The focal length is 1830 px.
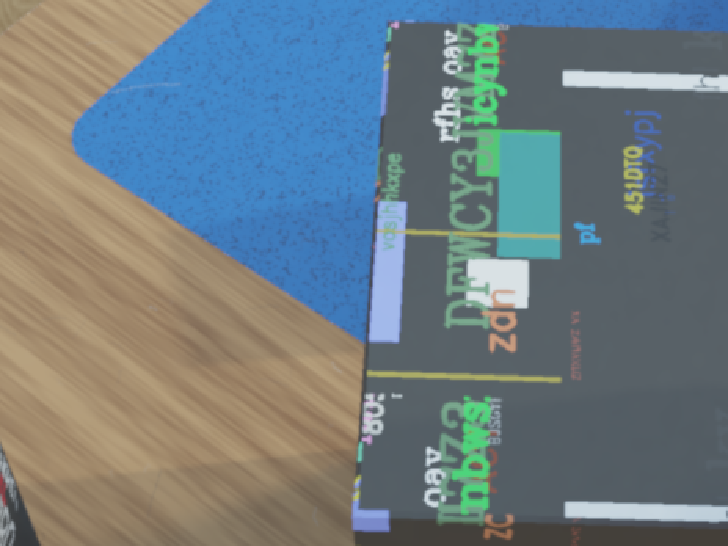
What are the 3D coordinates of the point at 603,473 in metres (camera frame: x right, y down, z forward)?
(0.037, 0.031, 0.282)

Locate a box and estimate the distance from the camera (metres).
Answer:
(568, 341), 0.296 metres

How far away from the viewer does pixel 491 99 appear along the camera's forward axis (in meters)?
0.33

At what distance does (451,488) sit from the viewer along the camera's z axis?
0.28 meters

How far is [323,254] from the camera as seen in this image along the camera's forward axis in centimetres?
50.3

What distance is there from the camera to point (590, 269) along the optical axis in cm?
30.4

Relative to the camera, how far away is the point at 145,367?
48.5 cm

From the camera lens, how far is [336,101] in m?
0.53

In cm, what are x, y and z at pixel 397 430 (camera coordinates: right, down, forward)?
(0.5, 2.5, 28.8)

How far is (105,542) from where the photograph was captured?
1.497 ft

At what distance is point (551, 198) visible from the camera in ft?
1.03
